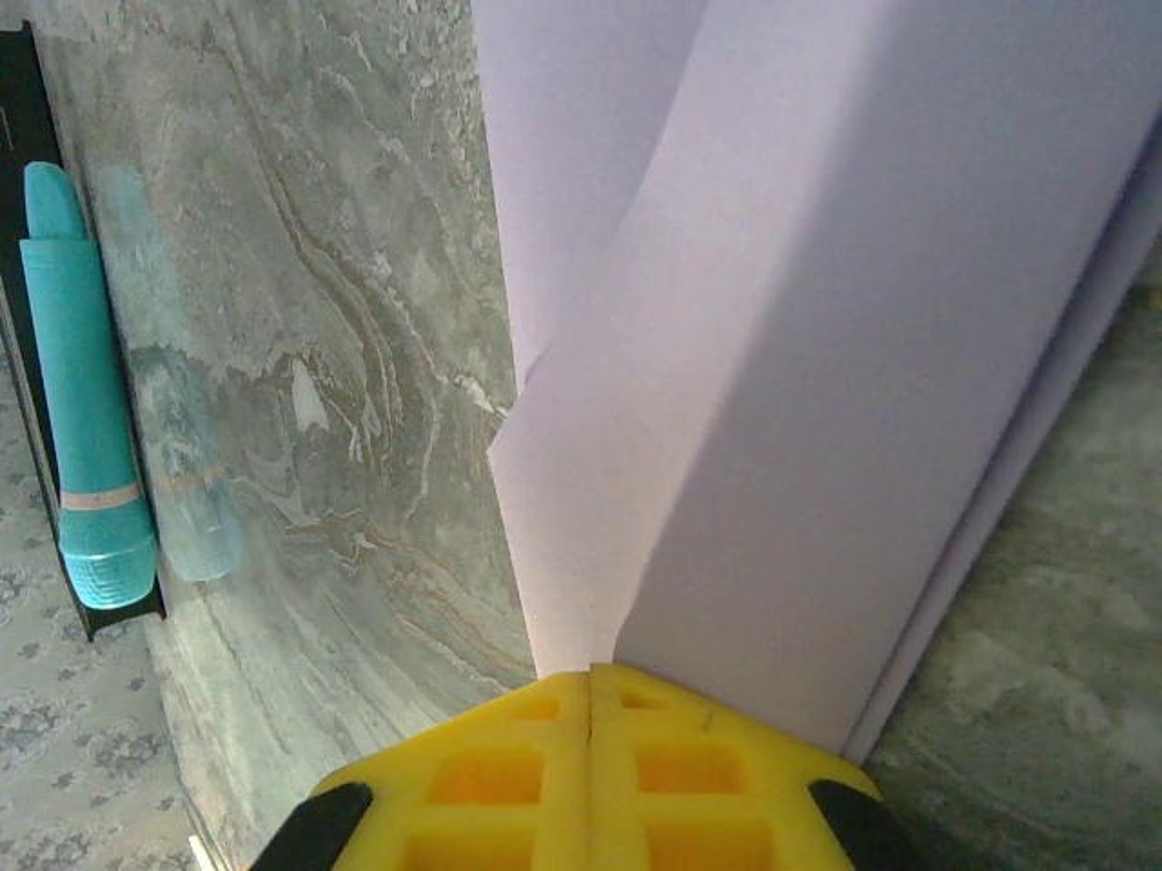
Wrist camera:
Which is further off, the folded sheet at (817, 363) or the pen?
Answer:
The pen.
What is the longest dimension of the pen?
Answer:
24 centimetres.
